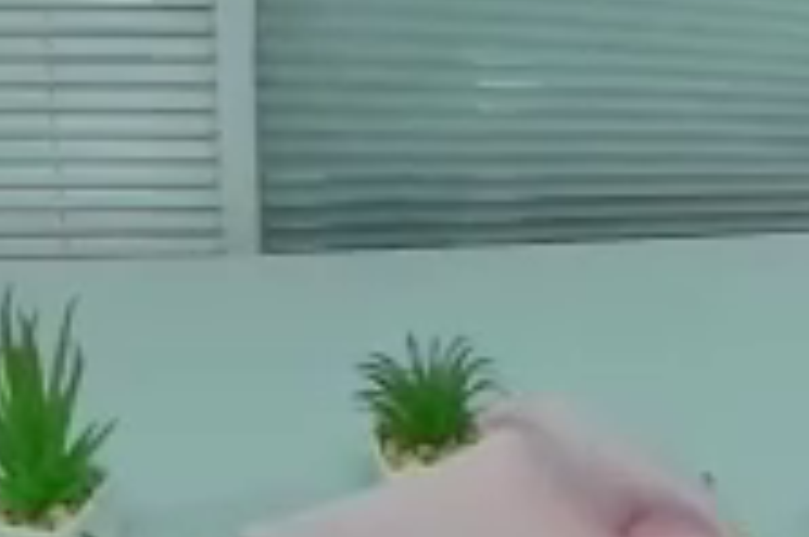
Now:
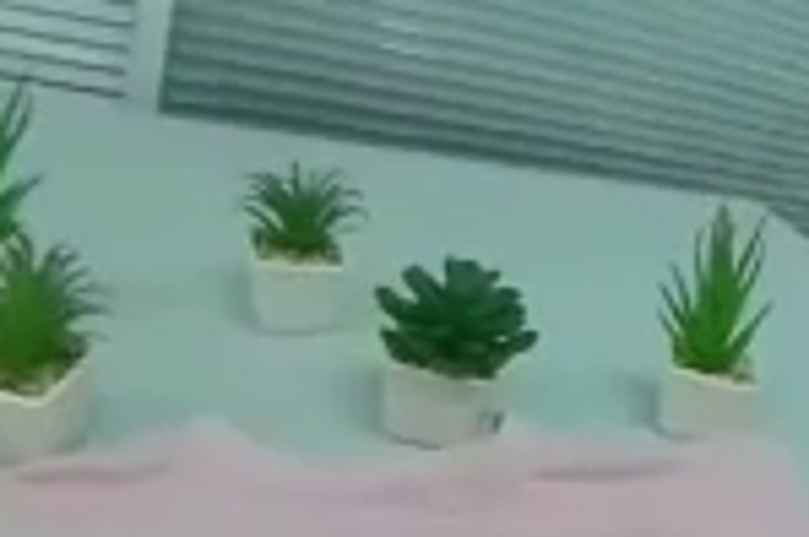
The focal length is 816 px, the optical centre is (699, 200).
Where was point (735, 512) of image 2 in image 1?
out of view
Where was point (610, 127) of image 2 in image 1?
[746, 173]
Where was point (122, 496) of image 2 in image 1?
out of view
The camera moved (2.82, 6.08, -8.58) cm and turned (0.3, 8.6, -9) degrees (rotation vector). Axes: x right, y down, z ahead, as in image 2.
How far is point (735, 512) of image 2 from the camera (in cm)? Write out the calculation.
In image 1: out of view, so can't triangulate
Depth ≈ 39.5 cm
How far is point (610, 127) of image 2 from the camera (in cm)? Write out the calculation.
In image 1: (746, 173)
Lens distortion: small
Without the rotation = (746, 173) rotated by (-0.3, -8.6, 9) degrees = (627, 175)
Shift in y = 175 - 127 = 48 px
Pixels from centre = 175 - 200 = -25 px
Depth = (focal length * move down - pixels from centre * move ahead) / shift = (816 * 6.08 - (-25) * (-8.58)) / 48 = (4961.28 - 214.5) / 48 = 4746.78 / 48 = 98.9 cm
